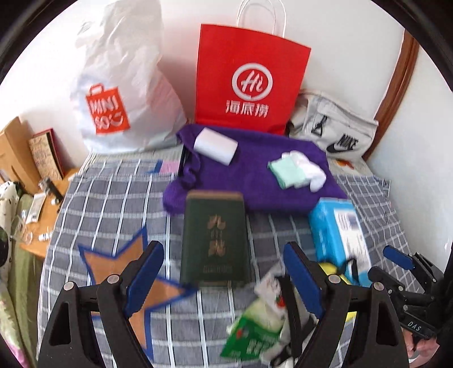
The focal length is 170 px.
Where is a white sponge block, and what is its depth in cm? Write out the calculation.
Location: (216, 146)
Edge pixels: (196, 137), (234, 154)
Span in pixels = √((234 - 196)² + (154 - 137)²) = 42 px
Actual span ≈ 8.3 cm
Depth = focal length × actual span / span in pixels = 170 × 8.3 / 42 = 33.6 cm
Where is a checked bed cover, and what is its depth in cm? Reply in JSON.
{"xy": [108, 204], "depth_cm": 26.3}
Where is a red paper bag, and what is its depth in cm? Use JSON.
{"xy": [249, 76], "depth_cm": 28.7}
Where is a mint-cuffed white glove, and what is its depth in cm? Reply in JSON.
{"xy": [297, 170], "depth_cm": 33.9}
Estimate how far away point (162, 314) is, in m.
0.179
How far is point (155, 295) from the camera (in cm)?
19.4
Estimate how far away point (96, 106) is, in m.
0.213
